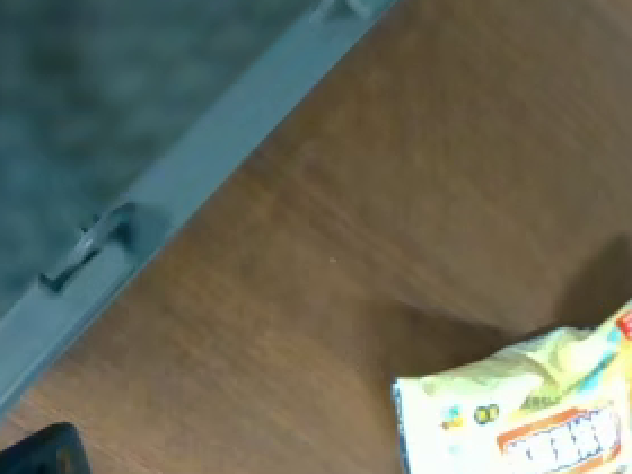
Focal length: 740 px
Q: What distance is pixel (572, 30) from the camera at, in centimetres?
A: 52.2
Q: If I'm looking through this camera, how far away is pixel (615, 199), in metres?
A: 0.512
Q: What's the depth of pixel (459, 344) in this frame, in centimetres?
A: 48.9
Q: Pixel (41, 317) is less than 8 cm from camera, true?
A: no
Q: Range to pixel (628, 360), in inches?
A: 18.5
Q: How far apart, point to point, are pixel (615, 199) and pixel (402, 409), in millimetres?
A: 221
